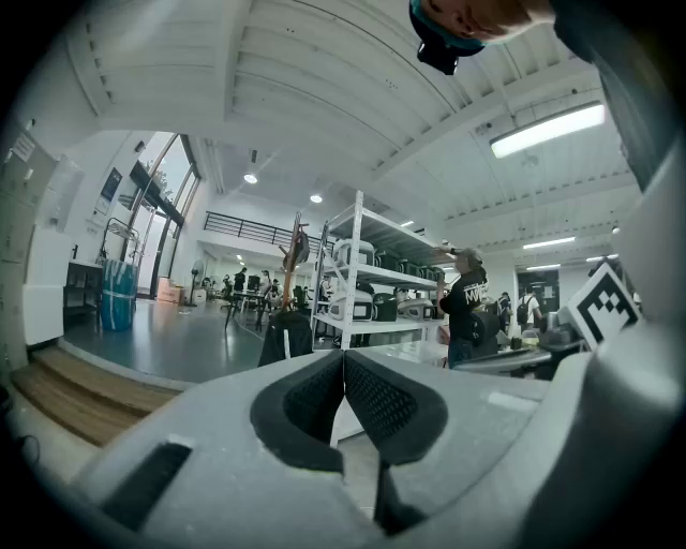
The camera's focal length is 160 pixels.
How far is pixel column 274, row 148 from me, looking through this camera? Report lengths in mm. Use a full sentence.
Measured from the camera, pixel column 274, row 148 is 1477 mm away.

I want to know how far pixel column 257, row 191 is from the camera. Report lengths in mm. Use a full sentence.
The distance between the lens and pixel column 257, row 191 is 5586 mm.

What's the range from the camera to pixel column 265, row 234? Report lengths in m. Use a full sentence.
Measured from the camera, pixel column 265, row 234 is 6.195 m away.

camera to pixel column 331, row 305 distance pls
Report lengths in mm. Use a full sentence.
The estimated depth of pixel column 331, row 305 from the camera is 1332 mm.

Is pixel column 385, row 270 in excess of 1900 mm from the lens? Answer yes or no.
No.

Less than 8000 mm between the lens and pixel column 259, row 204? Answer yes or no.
Yes.

